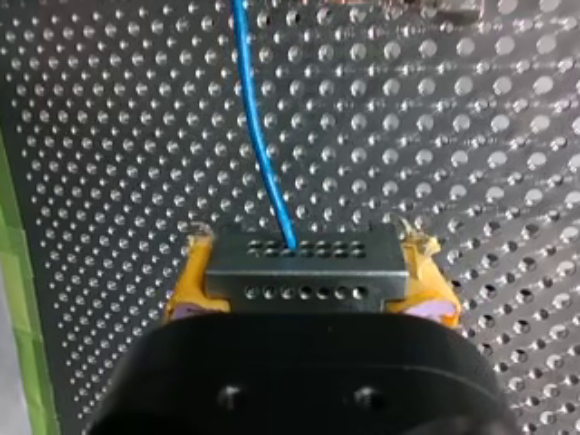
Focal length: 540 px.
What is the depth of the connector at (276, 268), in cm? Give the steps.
Actual size: about 4.6 cm
Opposite edges: (205, 268), (406, 268)
Apparent size = 406 - 205 = 201 px
Distance from the camera = focal length * actual size / apparent size = 540 * 4.6 / 201 = 12.4 cm
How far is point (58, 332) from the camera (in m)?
0.516
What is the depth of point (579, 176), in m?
0.286
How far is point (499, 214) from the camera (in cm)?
30.9
